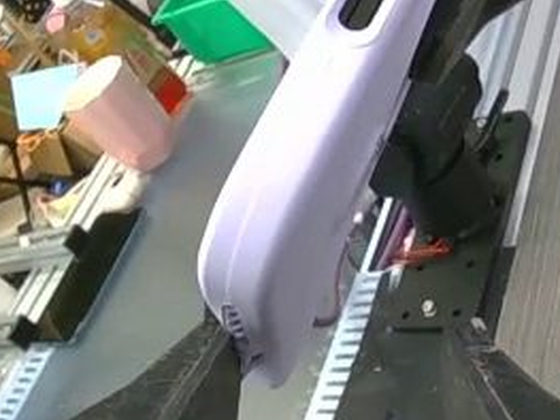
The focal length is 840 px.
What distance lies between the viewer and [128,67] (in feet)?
2.951

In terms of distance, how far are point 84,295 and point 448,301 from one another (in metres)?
0.413

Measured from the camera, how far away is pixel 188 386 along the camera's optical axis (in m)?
0.107

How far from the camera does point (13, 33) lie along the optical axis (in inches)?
132.39

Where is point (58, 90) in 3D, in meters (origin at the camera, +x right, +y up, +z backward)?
(-0.787, 0.425, -3.082)

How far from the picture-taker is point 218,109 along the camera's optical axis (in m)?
0.953

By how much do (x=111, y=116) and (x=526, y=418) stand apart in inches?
32.26

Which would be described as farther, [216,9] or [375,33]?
[216,9]

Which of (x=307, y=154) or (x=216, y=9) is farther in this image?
(x=216, y=9)

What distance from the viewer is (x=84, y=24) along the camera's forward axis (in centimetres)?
93.2

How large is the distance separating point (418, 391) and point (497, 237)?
0.398 feet

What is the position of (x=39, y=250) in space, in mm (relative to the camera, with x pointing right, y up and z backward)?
(-257, -44, -923)

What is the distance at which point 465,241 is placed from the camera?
1.902 ft

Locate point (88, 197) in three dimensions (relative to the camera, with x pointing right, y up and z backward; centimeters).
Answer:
(-21.7, 1.4, -97.6)

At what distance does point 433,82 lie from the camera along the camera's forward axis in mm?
183

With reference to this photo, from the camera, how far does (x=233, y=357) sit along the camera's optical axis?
133 mm

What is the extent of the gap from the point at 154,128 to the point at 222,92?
0.105m

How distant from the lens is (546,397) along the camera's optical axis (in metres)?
0.100

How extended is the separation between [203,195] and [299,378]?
0.968 feet

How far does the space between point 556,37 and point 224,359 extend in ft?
2.082
